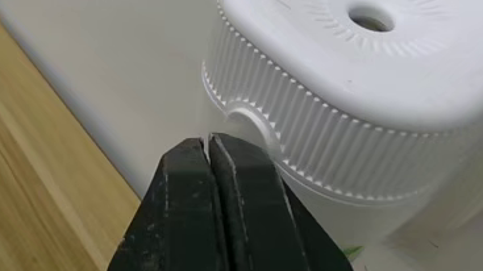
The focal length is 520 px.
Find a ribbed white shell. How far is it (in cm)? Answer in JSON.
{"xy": [344, 157], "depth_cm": 8.5}
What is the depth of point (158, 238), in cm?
6.6
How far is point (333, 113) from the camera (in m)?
0.082
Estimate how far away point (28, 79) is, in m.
0.484
